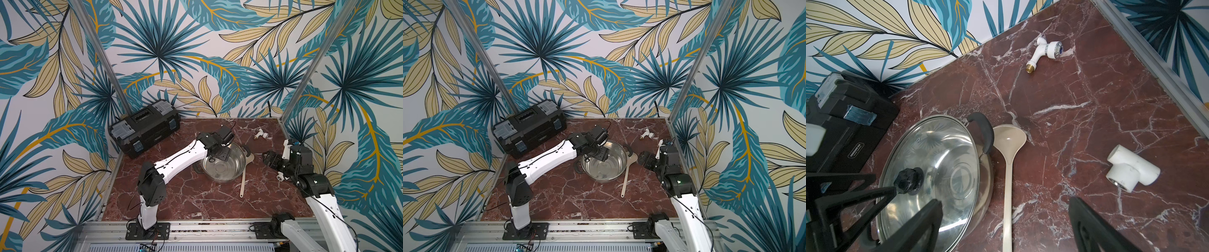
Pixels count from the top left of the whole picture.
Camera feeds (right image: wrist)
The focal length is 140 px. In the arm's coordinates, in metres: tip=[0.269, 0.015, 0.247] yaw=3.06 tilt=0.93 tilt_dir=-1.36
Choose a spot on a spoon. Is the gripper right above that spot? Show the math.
Spoon: pixel (1008, 174)
Spot straight below the gripper: (1045, 195)
Gap right in the image ~ -0.081 m
Gap up in the image ~ 0.041 m
Image right, in the arm's axes = (cos(yaw), sin(yaw)) = (cos(3.06), sin(3.06)) = (-0.997, 0.082)
Image up, in the arm's axes = (-sin(yaw), cos(yaw)) = (-0.082, -0.997)
Move = gap right * image right + gap up * image up = -0.081 * (-0.997, 0.082) + 0.041 * (-0.082, -0.997) = (0.077, -0.048) m
New position = tip + move = (0.269, 0.015) + (0.077, -0.048) = (0.346, -0.033) m
Distance to move = sqrt(0.077**2 + (-0.048)**2) = 0.091 m
Lined up (within 0.02 m)? 0.091 >= 0.02, so no
